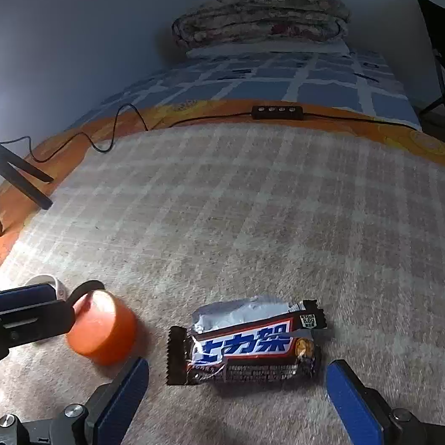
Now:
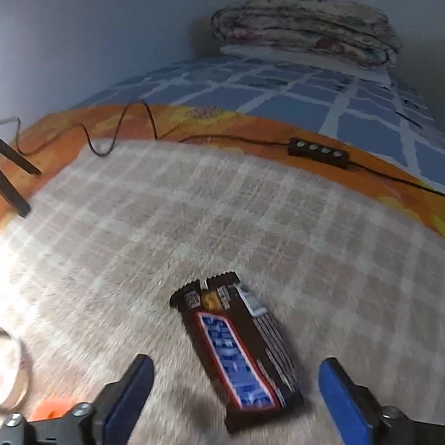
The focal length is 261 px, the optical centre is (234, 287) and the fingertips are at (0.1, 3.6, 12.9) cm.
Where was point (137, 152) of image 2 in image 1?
[134, 141]
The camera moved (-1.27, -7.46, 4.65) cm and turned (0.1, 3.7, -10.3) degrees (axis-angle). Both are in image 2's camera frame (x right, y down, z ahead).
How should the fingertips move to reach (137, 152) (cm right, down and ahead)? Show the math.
In image 1: (134, 141)
Lens distortion: too large to triangulate
Depth by eye ~ 24.7 cm
Right of the camera ~ -10.8 cm
Down from the camera ~ -15.1 cm
Offset = (right, down, depth) - fingertips = (-10.8, -15.1, 24.7) - (0.1, 3.6, 12.9) = (-10.9, -18.7, 11.8) cm
Between the fingers? no
